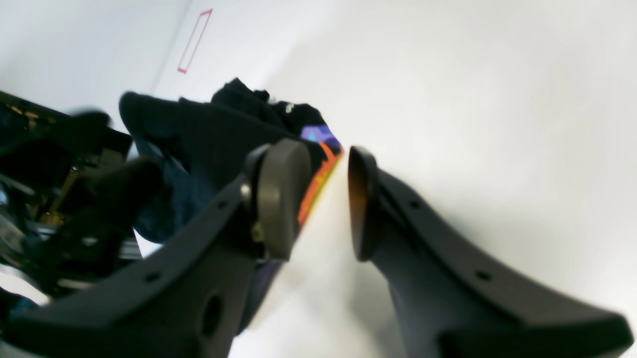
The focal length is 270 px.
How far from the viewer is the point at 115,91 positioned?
77.2 cm
